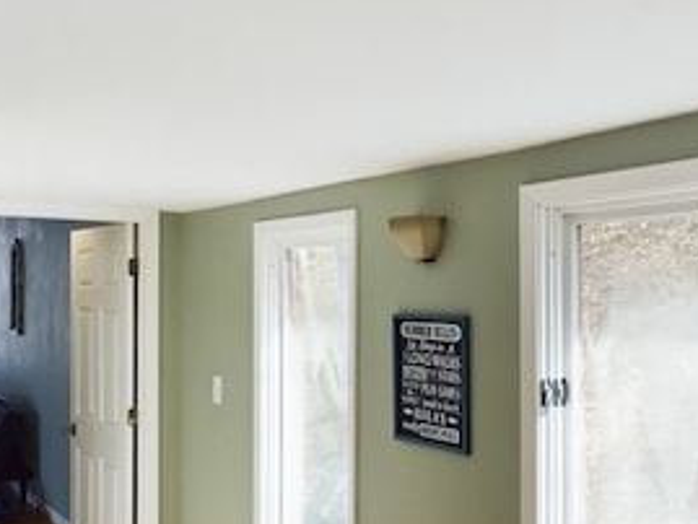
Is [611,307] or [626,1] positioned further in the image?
[611,307]

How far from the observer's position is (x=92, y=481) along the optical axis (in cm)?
486

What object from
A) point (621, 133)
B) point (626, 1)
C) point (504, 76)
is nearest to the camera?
point (626, 1)

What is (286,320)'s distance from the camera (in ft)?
12.3

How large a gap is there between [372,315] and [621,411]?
43.5 inches

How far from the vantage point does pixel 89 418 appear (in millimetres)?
4866

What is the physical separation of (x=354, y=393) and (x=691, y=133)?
1.63 metres

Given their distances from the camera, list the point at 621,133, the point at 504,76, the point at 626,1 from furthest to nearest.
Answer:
the point at 621,133 → the point at 504,76 → the point at 626,1

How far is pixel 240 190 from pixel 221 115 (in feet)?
4.83

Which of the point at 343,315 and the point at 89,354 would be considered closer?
the point at 343,315

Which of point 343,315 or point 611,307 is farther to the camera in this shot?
point 343,315

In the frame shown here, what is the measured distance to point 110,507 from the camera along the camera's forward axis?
4.65 metres

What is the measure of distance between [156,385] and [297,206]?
1.45 meters

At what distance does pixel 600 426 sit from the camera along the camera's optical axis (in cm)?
235

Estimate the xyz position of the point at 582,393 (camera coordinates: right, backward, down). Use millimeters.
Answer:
(672, -2409, 379)

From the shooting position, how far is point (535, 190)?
244 cm

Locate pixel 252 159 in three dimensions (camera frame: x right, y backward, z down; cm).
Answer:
(-31, -281, -33)

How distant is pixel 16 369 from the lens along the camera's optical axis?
21.6 ft

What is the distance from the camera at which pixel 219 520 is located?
411cm

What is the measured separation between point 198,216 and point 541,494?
2.52 metres

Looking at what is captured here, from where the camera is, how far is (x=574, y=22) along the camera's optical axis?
1400mm

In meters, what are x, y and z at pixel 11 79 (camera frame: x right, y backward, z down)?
(-0.71, -1.82, -0.38)

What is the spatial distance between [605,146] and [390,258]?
3.32 feet
